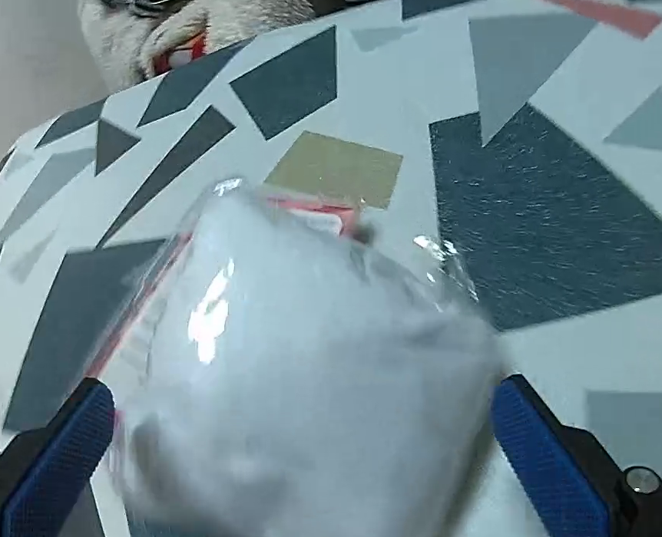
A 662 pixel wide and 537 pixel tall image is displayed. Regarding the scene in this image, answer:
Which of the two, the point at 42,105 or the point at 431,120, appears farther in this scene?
the point at 42,105

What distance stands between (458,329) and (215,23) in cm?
63.6

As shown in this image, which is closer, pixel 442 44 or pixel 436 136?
pixel 436 136

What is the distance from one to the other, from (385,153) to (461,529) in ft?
0.646

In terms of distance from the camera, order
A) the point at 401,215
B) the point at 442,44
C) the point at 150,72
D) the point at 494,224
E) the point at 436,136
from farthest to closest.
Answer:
the point at 150,72
the point at 442,44
the point at 436,136
the point at 401,215
the point at 494,224

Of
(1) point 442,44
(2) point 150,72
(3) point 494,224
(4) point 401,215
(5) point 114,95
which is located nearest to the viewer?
(3) point 494,224

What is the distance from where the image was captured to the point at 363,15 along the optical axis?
0.393 m

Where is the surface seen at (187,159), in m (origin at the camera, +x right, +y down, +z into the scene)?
(-0.107, -0.082, 0.338)

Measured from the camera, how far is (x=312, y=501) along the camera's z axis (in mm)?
113

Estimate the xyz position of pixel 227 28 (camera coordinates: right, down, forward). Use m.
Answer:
(-0.141, -0.335, 0.586)

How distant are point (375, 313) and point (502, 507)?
82 millimetres

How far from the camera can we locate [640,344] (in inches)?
5.83

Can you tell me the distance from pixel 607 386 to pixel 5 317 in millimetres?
390

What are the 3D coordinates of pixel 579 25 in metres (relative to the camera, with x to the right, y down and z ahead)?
(0.183, -0.173, 0.275)

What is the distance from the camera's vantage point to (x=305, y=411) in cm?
11.6

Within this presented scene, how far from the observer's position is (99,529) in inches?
6.97

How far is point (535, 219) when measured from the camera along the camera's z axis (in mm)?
199

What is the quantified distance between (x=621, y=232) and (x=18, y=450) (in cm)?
22.0

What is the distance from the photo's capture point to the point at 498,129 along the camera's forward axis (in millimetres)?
241

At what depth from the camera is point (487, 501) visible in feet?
0.457

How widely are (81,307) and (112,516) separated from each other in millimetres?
147

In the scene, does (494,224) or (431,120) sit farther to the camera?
(431,120)

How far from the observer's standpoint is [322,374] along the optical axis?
0.391 feet
